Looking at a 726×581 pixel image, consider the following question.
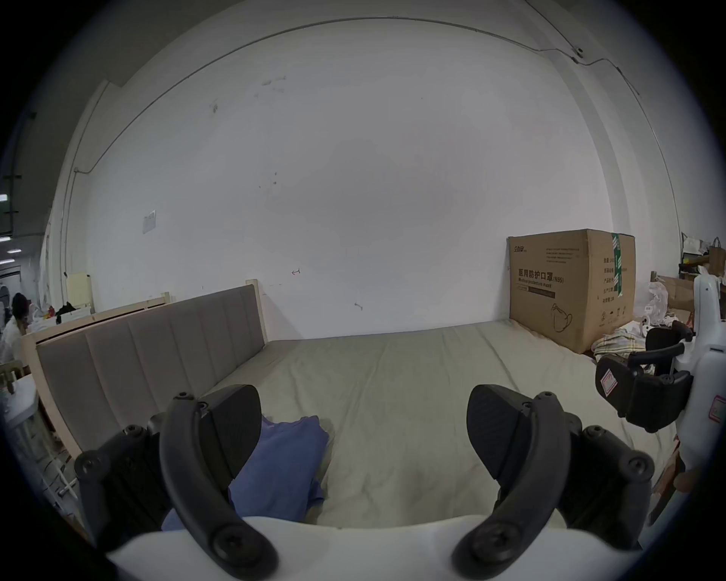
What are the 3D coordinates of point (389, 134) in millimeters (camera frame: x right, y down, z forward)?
(149, -905, 1017)

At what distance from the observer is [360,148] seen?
1041mm

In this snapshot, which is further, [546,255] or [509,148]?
[509,148]

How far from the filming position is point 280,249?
3.769ft

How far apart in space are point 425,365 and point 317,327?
0.670 meters

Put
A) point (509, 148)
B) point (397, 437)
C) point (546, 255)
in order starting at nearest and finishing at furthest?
point (397, 437), point (546, 255), point (509, 148)

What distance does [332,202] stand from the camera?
1.098 meters

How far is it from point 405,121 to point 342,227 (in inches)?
30.20

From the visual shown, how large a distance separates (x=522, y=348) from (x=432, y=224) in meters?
0.764

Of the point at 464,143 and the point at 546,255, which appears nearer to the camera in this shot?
the point at 546,255

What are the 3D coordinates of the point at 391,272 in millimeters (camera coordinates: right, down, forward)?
(149, -104, 1139)

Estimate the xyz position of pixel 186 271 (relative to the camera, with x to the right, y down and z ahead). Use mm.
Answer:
(-1259, -146, 1193)

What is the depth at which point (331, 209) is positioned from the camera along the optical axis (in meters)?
1.104

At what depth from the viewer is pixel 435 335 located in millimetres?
1038

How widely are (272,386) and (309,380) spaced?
14.2 cm

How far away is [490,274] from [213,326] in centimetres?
143.0

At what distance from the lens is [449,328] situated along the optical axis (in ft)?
3.668

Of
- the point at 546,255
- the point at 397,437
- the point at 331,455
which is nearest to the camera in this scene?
the point at 331,455

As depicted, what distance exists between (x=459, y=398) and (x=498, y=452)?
1.874 feet

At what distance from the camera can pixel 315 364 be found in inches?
33.95

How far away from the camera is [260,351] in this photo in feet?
3.398

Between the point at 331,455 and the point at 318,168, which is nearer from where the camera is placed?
the point at 331,455

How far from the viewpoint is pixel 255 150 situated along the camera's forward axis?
41.81 inches
